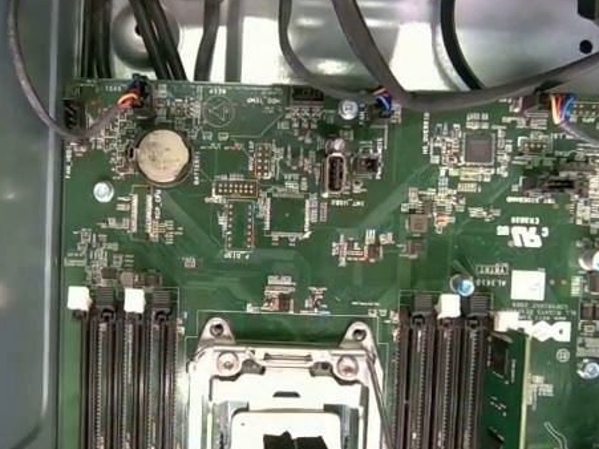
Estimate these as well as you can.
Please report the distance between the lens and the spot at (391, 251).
0.210 m
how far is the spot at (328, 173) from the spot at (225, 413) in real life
0.101 m
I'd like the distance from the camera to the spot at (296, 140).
0.208 m
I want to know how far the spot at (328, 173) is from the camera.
0.196 m
